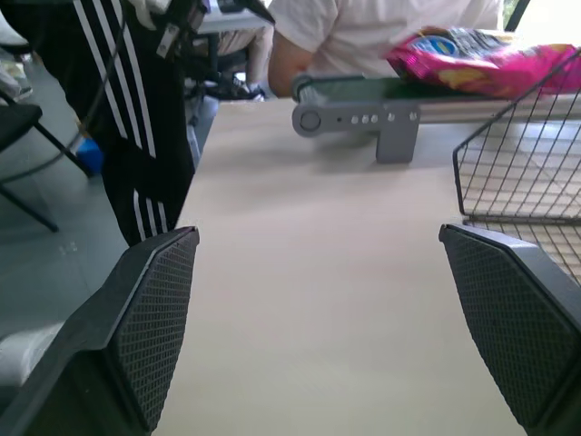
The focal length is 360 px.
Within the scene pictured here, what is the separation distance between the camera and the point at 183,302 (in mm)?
86

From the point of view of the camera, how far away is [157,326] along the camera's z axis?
70 mm

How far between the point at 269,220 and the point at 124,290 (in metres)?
0.287

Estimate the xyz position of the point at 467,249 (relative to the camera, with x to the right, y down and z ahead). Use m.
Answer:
(0.045, 0.008, 0.088)

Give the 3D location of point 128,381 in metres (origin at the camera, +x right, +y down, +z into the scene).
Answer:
(-0.026, 0.028, 0.059)

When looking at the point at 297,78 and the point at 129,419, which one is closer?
the point at 129,419

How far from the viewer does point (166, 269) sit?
0.077 metres

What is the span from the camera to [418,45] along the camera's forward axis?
399 millimetres

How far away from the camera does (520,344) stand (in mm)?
68

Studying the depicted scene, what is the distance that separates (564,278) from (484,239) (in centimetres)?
1.9

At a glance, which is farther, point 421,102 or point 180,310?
point 421,102

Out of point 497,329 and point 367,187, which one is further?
point 367,187

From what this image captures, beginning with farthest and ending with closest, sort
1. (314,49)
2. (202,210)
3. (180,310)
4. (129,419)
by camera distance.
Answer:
(314,49)
(202,210)
(180,310)
(129,419)

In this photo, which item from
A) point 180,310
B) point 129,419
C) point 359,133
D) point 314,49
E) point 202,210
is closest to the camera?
point 129,419

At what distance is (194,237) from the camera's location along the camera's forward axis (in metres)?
0.099

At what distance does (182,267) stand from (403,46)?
1.339ft

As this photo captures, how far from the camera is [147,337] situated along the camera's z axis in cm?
6.6

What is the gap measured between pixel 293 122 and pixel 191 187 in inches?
5.33

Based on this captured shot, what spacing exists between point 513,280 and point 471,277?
0.053 ft

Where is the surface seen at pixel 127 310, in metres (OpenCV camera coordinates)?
(-0.027, 0.016, 0.061)

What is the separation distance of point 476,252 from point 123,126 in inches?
29.48

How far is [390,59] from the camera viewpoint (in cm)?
41.6

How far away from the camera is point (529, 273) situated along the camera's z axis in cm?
6.7
